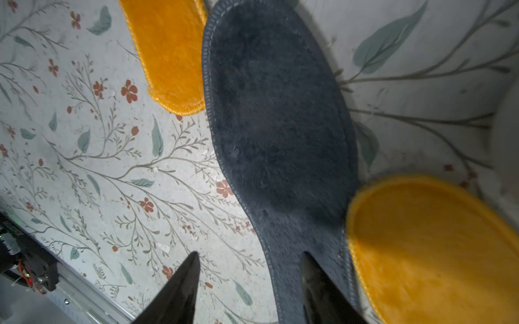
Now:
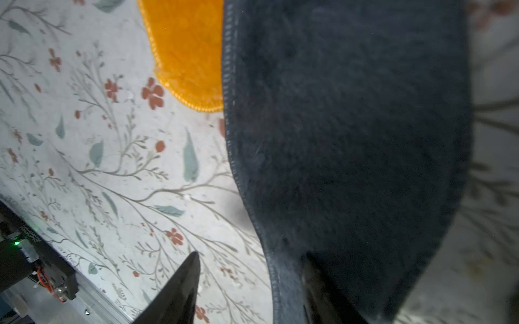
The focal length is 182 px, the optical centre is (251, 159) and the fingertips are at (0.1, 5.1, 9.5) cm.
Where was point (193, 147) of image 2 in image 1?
[158, 129]
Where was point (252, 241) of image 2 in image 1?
[202, 198]
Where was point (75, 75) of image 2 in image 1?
[69, 79]
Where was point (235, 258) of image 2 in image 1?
[192, 215]
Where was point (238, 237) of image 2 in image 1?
[193, 196]
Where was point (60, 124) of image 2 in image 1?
[53, 119]
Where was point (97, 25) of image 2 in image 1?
[89, 43]
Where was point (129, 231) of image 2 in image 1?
[109, 208]
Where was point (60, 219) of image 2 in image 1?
[45, 207]
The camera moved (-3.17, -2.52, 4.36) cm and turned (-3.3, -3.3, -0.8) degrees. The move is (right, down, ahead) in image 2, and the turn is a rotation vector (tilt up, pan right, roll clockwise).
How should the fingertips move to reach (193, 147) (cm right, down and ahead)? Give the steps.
Same point in image 1: (158, 129)
Lens distortion: small
With the camera's turn undone = (158, 129) rotated by (3.3, 3.3, 0.8) degrees = (170, 118)
Disparity in y = 118 − 147 = -29 px
Pixels from centre = 118 − 159 = -41 px
Depth = (focal length × move down − pixels from centre × move ahead) / disparity = (182 × (-2.52) − (-41) × 4.36) / (-29) = (-458.64 − (-178.76)) / (-29) = -279.88 / (-29) = 9.7 cm
Right of the camera = (x − centre x) × depth / focal length = (193 − 251) × 9.7 / 182 = -3.1 cm
Down from the camera = (y − centre y) × depth / focal length = (147 − 159) × 9.7 / 182 = -0.6 cm
From the fingertips = (right, down, depth) − fingertips = (-3.1, -0.6, 9.7) − (0.1, 5.1, 9.5) = (-3.2, -5.7, 0.2) cm
If I closed now, would that point be between the fingertips? no
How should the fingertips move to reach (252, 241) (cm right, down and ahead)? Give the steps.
Same point in image 1: (202, 198)
Lens distortion: small
With the camera's turn undone = (202, 198) rotated by (3.3, 3.3, 0.8) degrees = (213, 186)
Disparity in y = 186 − 241 = -55 px
Pixels from centre = 186 − 159 = 27 px
Depth = (focal length × move down − pixels from centre × move ahead) / disparity = (182 × (-2.52) − 27 × 4.36) / (-55) = (-458.64 − 117.72) / (-55) = -576.36 / (-55) = 10.5 cm
Right of the camera ≈ 0.1 cm
Down from the camera ≈ 4.4 cm
From the fingertips = (right, down, depth) − fingertips = (0.1, 4.4, 10.5) − (0.1, 5.1, 9.5) = (0.0, -0.7, 1.0) cm
If I closed now, would that point be between the fingertips? maybe
